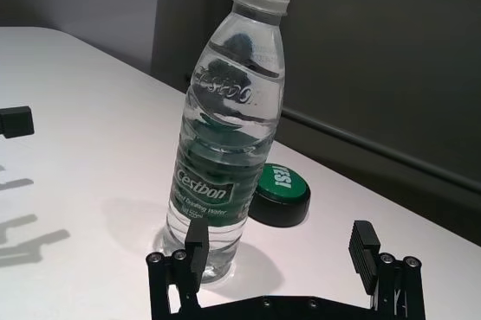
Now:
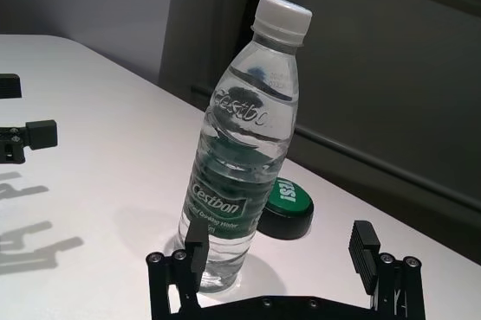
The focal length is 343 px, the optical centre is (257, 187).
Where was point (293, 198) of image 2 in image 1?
[288, 184]
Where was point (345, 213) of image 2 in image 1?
[344, 199]
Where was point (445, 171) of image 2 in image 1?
[447, 155]
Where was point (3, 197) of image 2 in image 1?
out of view
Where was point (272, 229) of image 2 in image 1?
[266, 216]
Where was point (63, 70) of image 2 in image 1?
[51, 61]
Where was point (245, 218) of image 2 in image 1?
[234, 204]
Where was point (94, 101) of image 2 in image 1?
[83, 92]
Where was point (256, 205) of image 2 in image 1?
[245, 190]
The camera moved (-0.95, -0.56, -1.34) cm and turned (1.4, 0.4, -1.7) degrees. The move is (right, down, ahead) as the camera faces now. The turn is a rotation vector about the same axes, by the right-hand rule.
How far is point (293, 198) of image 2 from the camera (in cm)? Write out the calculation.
Match in image 1: (288, 184)
Lens distortion: small
Corrected for the turn = (288, 184) rotated by (-1.4, -0.4, 1.7) degrees = (286, 193)
Disparity in x = 286 - 293 = -7 px, too small to triangulate
Depth ≈ 39.1 cm
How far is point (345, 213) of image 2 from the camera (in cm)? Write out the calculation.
Match in image 1: (344, 199)
Lens distortion: small
Corrected for the turn = (344, 199) rotated by (-1.4, -0.4, 1.7) degrees = (341, 210)
Disparity in x = 341 - 345 = -4 px, too small to triangulate
Depth ≈ 47.7 cm
